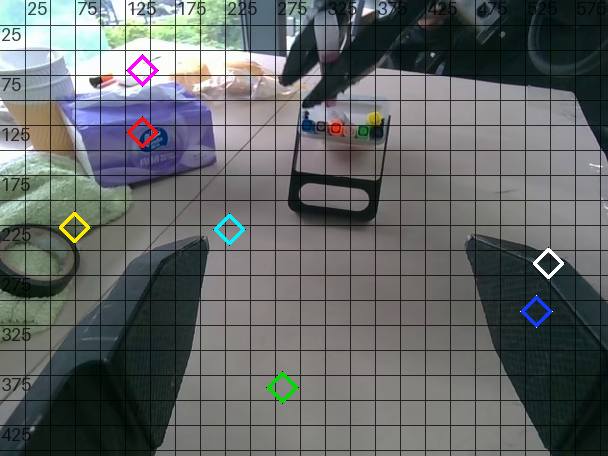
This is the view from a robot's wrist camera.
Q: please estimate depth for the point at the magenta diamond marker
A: 20.8 inches.
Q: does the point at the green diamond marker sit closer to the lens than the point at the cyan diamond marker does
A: Yes.
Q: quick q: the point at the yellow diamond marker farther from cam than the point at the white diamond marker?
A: Yes.
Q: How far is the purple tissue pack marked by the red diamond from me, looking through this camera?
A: 12.7 inches.
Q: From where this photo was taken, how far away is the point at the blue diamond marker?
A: 2.8 inches.
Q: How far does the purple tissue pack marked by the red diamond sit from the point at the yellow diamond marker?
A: 3.8 inches.
